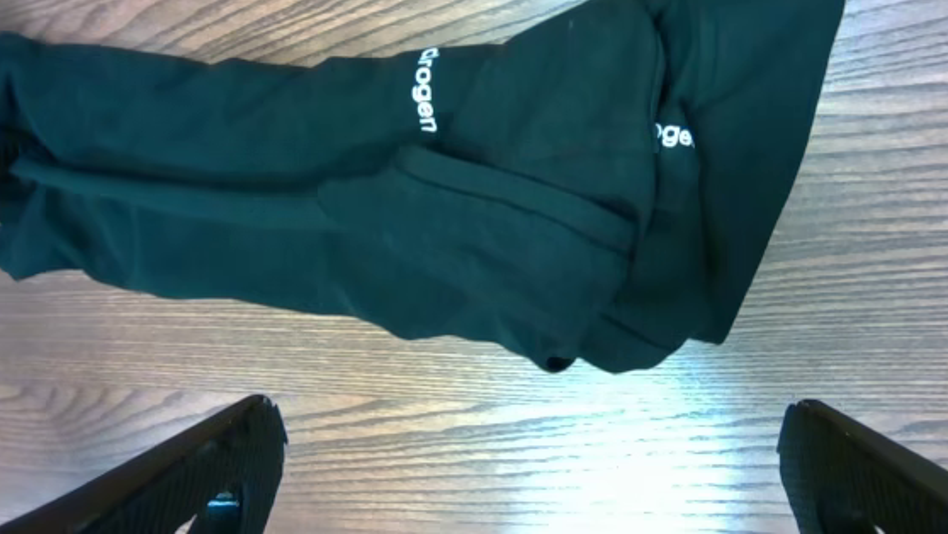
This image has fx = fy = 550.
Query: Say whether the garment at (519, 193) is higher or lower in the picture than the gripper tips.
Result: higher
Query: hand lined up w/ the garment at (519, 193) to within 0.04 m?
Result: yes
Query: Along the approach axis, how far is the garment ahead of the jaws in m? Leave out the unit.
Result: 0.180
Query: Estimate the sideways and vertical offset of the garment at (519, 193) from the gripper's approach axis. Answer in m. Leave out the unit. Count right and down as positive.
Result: [-0.007, 0.026]
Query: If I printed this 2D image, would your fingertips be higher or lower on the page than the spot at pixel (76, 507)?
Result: higher
